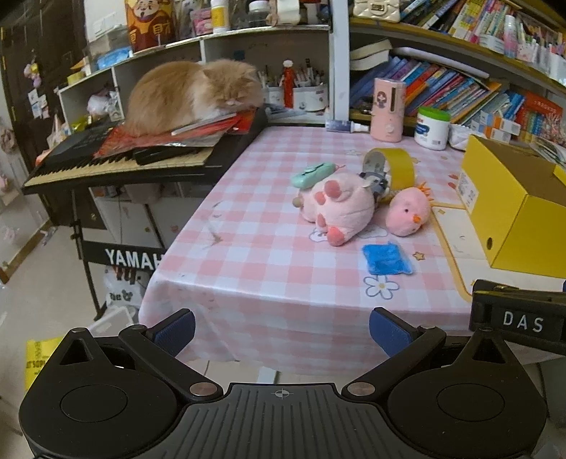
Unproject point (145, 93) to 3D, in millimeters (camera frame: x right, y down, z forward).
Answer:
(-350, -356, 564)

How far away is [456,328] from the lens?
0.25 meters

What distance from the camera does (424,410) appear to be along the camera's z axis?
0.04 metres

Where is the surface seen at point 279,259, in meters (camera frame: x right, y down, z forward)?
(-0.005, 0.036, 0.322)

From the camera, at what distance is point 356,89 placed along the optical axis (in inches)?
28.22

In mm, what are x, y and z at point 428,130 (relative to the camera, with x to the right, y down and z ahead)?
(372, -260, 587)

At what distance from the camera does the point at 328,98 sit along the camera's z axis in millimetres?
845

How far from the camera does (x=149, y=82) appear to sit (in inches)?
22.58

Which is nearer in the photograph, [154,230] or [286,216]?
[286,216]

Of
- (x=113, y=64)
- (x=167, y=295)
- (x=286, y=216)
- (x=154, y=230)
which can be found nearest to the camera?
(x=167, y=295)

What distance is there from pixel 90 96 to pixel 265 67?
85.5 centimetres

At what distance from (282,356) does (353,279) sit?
0.14 metres

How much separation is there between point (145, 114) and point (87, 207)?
144.9cm

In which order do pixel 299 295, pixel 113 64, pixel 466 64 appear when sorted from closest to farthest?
pixel 299 295
pixel 466 64
pixel 113 64

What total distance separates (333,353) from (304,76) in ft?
2.88

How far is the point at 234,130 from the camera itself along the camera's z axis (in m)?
0.60

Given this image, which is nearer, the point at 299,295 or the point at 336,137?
the point at 299,295

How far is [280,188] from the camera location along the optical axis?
456 mm

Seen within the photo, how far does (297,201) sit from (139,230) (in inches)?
44.55

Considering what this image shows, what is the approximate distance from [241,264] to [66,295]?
61.27 inches

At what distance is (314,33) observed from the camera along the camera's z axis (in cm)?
78.8

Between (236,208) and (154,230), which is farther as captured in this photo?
(154,230)

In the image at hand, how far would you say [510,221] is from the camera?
24.5 cm
